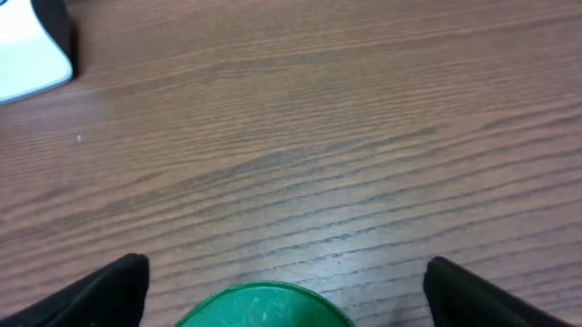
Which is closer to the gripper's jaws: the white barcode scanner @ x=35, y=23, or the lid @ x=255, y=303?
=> The lid.
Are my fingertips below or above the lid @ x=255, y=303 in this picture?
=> Above.
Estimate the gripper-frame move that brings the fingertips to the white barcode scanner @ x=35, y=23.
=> 8.0 inches left; 3.0 inches up; 7.3 inches forward.
